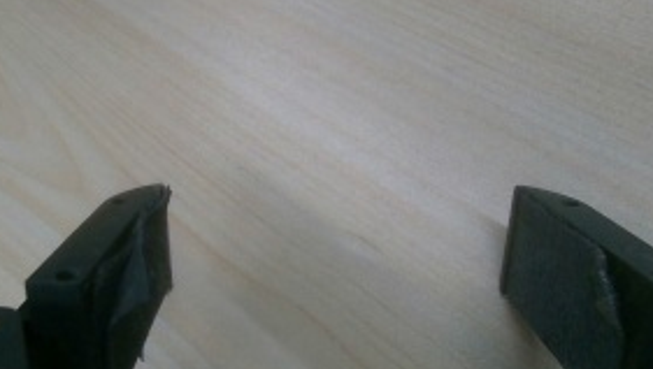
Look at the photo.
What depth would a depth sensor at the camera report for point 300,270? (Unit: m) Approximately 0.123m.
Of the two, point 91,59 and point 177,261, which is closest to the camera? Point 177,261.
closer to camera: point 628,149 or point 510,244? Point 510,244.
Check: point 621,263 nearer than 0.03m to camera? No.
